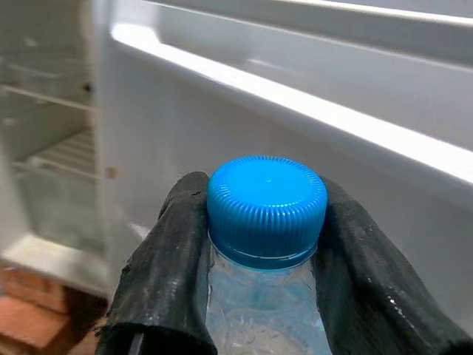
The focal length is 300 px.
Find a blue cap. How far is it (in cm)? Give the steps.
Pixel: (266, 201)
Edge pixels: (207, 208), (324, 218)
Size in the image = √((324 - 207)² + (218 - 208)²) = 117 px
True size ≈ 2.8 cm
Depth = focal length × true size / size in the image = 300 × 2.8 / 117 = 7.2 cm
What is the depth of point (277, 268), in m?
0.070
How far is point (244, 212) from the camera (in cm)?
6.6
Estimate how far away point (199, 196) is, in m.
0.077
